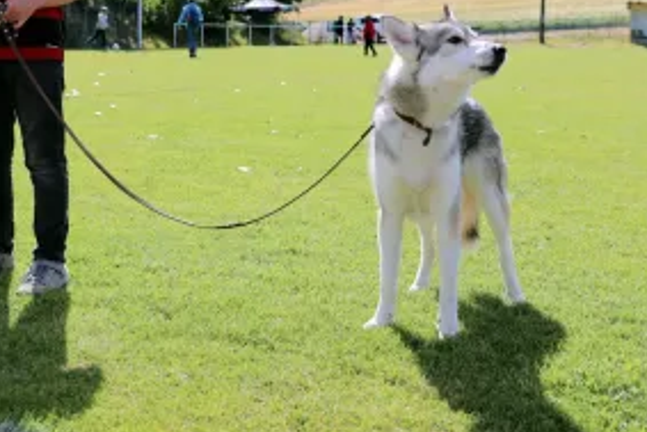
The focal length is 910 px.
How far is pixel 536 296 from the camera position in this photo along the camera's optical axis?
5.16m

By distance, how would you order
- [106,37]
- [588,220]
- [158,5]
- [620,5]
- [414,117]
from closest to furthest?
[414,117]
[588,220]
[106,37]
[158,5]
[620,5]

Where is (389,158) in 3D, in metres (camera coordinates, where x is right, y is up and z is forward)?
(0.32, 0.28, 4.44)

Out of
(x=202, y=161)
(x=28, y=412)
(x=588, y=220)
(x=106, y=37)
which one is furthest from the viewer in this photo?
(x=106, y=37)

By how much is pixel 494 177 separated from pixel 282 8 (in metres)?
50.7

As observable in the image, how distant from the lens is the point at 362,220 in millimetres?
6831

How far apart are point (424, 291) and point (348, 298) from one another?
0.49m

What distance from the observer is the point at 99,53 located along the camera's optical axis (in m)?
33.3

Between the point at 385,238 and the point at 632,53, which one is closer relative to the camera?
the point at 385,238

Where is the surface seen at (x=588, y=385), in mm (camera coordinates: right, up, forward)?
(1119, -706, 3938)

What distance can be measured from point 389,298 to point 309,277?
0.82 m

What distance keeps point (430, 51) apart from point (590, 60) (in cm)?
3060

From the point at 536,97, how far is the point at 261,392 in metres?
14.4

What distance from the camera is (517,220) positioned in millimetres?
6899

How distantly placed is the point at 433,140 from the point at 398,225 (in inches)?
18.7

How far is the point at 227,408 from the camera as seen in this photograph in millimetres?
3646

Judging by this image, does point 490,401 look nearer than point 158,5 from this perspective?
Yes

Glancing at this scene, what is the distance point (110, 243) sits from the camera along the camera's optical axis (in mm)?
6025

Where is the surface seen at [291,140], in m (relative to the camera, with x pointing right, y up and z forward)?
(-0.38, 0.90, 10.82)

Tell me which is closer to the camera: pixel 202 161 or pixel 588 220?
pixel 588 220

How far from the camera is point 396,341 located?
14.4 feet

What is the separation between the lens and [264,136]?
440 inches

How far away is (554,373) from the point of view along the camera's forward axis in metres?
4.04
